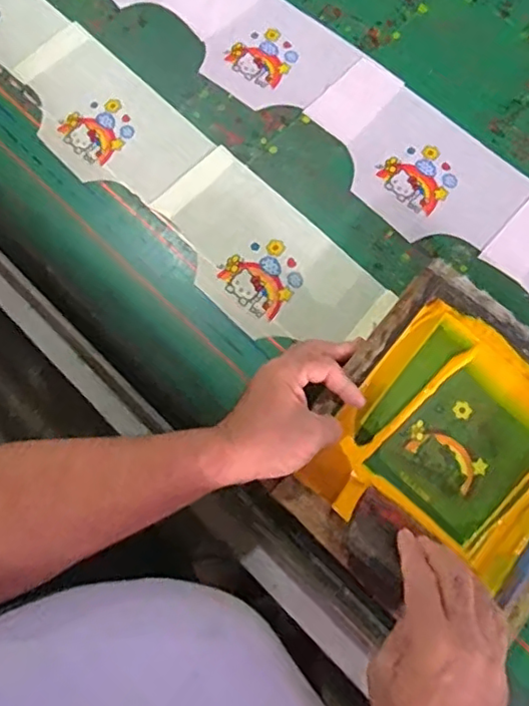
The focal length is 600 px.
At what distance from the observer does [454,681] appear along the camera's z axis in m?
0.43

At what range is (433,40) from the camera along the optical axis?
0.69m

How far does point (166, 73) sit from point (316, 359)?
0.41 meters

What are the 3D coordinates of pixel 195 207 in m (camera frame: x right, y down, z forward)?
(-0.077, -0.165, 0.652)

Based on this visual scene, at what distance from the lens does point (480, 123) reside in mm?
670

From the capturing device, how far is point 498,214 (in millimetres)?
644

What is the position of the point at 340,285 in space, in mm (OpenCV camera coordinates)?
(81, -75, 636)

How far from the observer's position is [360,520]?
0.52m

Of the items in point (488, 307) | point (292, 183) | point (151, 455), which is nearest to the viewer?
point (151, 455)

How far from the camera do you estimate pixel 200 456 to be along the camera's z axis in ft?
1.62

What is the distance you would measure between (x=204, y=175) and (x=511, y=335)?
0.36m

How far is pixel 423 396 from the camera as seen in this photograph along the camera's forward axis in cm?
60.8

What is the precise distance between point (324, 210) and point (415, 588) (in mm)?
381

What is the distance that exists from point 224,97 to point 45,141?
0.21 m

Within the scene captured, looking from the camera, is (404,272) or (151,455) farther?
(404,272)

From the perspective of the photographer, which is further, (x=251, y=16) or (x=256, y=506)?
(x=251, y=16)

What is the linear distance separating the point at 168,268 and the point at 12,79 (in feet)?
1.05

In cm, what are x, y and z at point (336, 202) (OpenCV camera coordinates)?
(8.1, -17.2, 65.8)

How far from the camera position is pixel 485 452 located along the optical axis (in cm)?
59.6

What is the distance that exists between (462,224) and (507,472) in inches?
10.14

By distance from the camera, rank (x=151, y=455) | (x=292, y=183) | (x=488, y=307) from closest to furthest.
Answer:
(x=151, y=455), (x=488, y=307), (x=292, y=183)

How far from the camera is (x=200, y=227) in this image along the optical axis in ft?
2.12

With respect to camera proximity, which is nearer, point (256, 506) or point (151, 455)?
point (151, 455)
